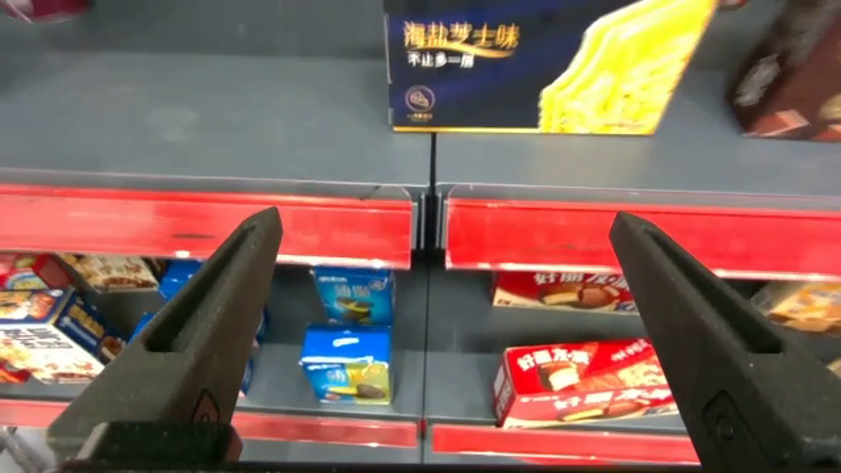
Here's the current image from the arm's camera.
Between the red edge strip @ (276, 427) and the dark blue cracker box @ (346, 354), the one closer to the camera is the dark blue cracker box.
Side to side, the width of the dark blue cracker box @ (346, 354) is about 97 mm.
